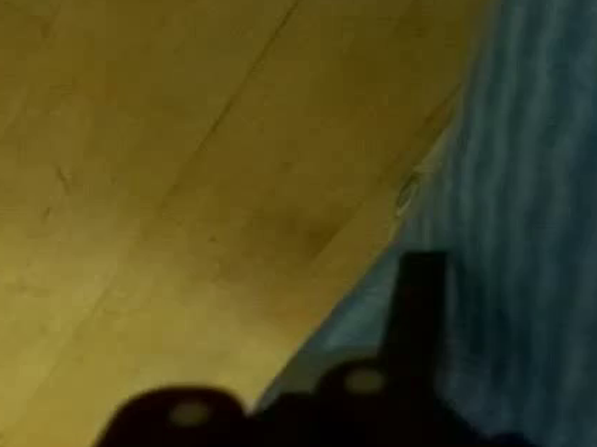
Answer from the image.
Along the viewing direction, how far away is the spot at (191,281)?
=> Maybe 32.9 centimetres.
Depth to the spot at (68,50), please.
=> That's 27.1 centimetres.
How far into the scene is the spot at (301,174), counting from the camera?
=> Estimated at 29.3 centimetres.
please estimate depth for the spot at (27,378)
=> Roughly 37.2 centimetres from the viewpoint.
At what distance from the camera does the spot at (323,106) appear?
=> I'd estimate 27.5 centimetres.
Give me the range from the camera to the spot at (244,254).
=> Close to 31.9 centimetres.
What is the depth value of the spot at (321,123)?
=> Approximately 27.9 centimetres.
